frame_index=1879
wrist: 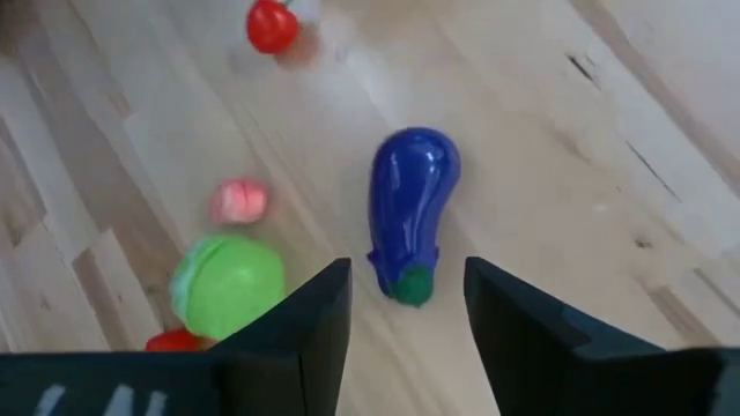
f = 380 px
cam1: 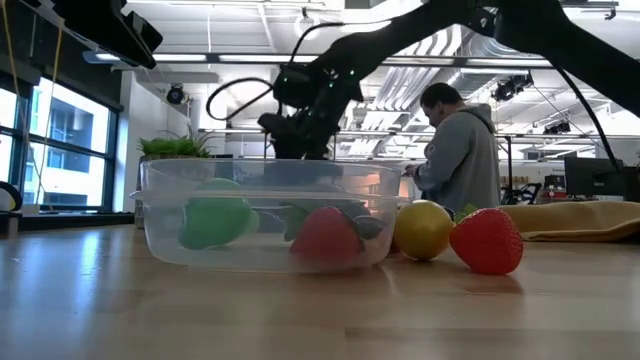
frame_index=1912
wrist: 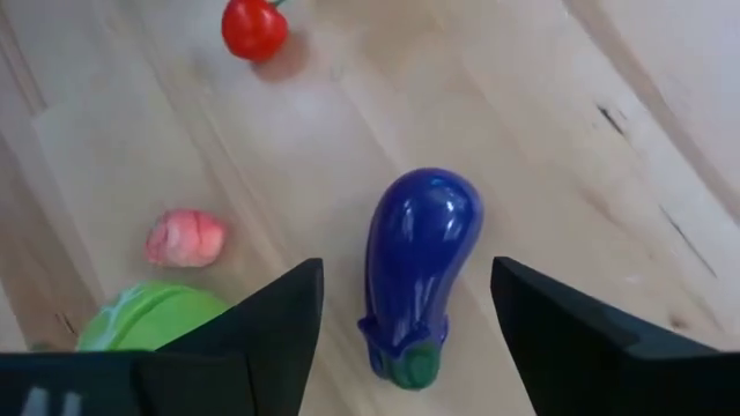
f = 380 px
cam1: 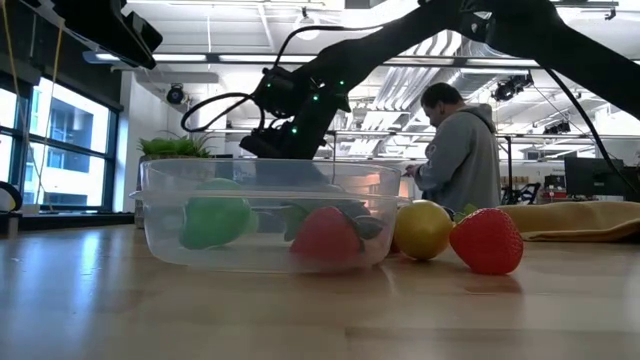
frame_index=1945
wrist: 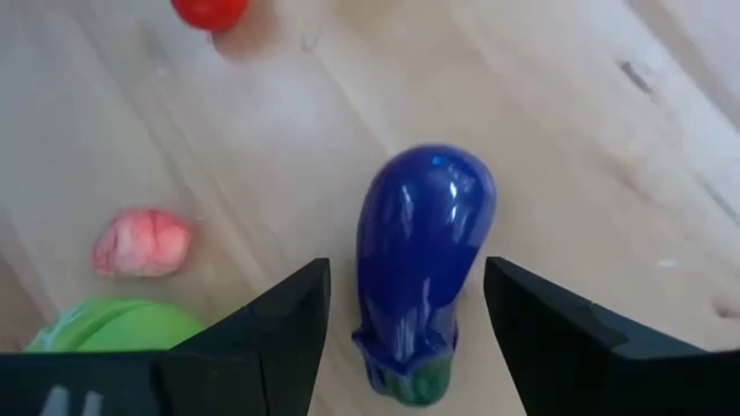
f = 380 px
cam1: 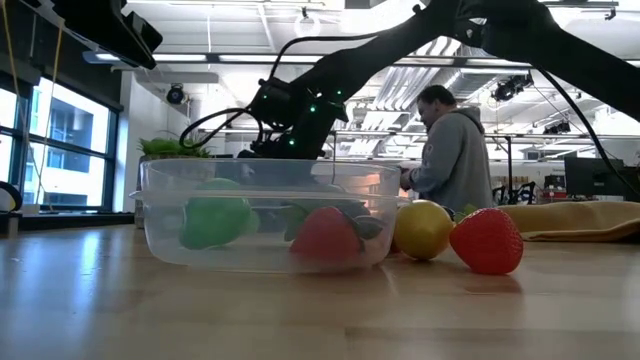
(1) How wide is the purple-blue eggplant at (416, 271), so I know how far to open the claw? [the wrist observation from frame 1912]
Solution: roughly 0.029 m
